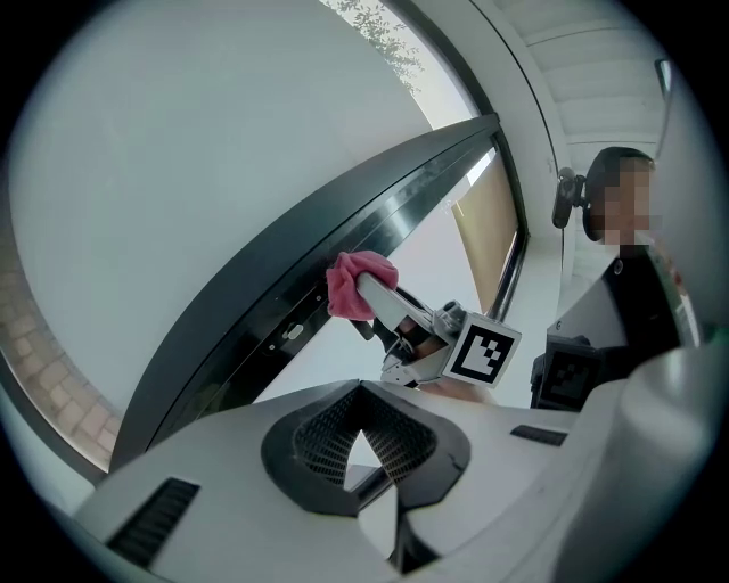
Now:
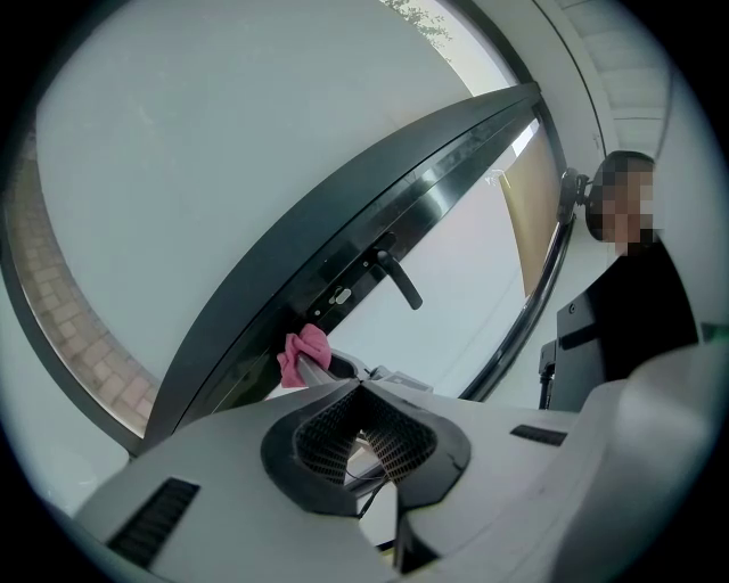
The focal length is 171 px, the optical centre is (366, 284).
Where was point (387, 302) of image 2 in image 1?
[340, 334]
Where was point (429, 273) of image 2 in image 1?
hidden
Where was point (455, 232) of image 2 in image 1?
[409, 260]
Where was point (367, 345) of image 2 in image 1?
[322, 376]
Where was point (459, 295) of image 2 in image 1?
hidden
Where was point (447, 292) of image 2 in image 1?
hidden
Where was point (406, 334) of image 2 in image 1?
[362, 362]
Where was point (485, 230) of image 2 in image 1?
[440, 256]
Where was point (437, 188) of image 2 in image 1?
[391, 219]
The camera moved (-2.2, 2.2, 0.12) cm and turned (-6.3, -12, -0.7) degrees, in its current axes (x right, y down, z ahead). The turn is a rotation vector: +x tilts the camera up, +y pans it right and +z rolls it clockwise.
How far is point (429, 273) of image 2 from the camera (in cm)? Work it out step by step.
Match in image 1: hidden, so can't triangulate
Depth ≈ 37.7 cm
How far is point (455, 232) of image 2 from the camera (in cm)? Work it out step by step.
Match in image 1: (409, 260)
Lens distortion: too large to triangulate
Depth ≈ 39.3 cm
